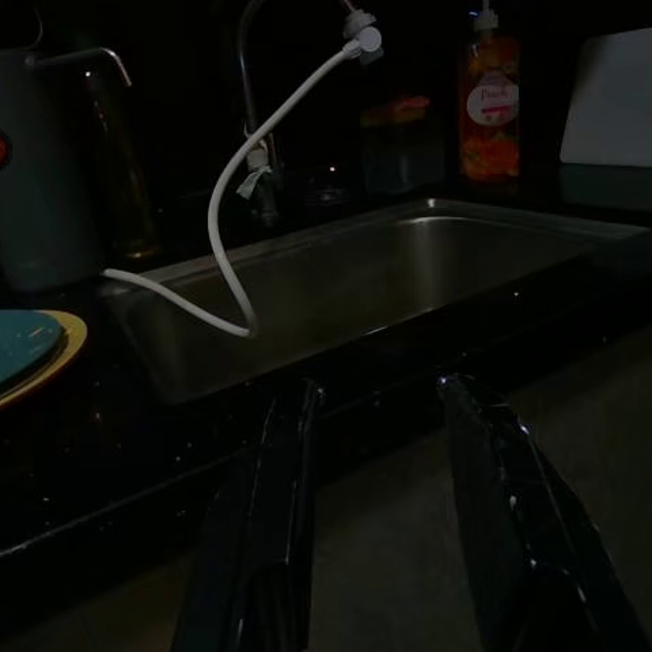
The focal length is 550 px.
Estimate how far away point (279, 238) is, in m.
0.756
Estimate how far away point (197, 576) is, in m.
0.064
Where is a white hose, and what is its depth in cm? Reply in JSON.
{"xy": [352, 50], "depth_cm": 65.5}
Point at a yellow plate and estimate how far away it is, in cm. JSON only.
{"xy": [74, 326], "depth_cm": 42.1}
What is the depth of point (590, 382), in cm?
46.3
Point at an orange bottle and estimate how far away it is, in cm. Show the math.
Position in the image: (491, 61)
Endpoints: (459, 91), (518, 91)
Size in pixels = 518 − 459 = 59 px
Actual size ≈ 8.4 cm
Distance = focal length × actual size ÷ size in pixels = 550 × 8.4 ÷ 59 = 78.3 cm
